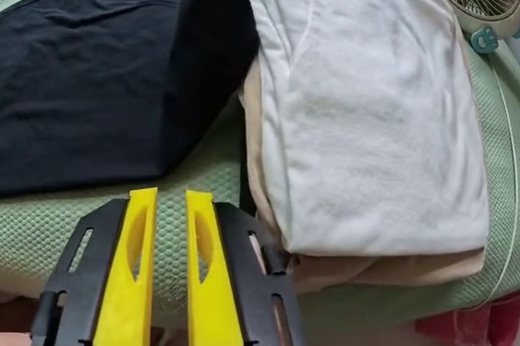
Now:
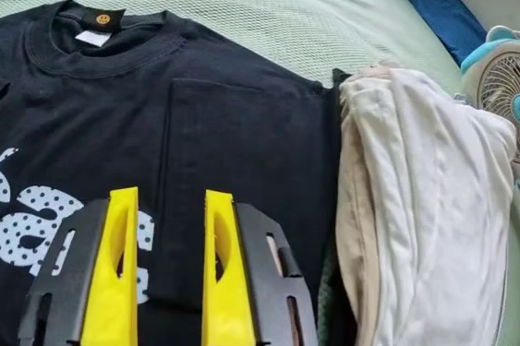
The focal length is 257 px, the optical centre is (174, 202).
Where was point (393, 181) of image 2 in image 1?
[265, 11]
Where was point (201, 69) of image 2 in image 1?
[141, 2]
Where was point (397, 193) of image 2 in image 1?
[269, 17]
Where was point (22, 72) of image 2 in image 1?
[21, 44]
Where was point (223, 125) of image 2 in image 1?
[157, 31]
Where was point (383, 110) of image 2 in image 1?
out of view
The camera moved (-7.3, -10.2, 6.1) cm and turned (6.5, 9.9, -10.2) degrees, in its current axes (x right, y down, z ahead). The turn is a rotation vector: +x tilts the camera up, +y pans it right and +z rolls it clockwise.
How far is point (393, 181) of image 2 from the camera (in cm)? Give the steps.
In image 1: (265, 11)
Lens distortion: too large to triangulate
Depth by eye ≈ 12.6 cm
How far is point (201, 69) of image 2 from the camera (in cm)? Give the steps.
In image 1: (141, 2)
Lens distortion: too large to triangulate
Depth by eye ≈ 22.6 cm
